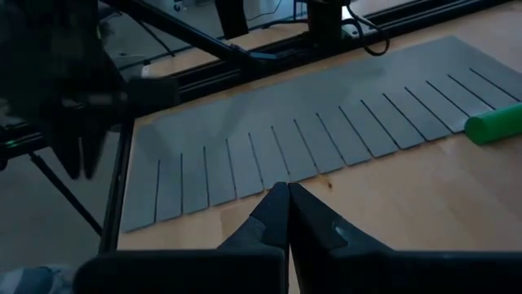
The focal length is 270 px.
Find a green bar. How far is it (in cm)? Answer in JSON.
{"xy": [497, 125], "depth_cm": 27.6}
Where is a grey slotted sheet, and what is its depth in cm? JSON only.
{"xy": [326, 139], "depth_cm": 33.8}
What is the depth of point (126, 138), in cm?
41.6
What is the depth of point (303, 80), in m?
0.432
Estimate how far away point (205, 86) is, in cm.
44.6
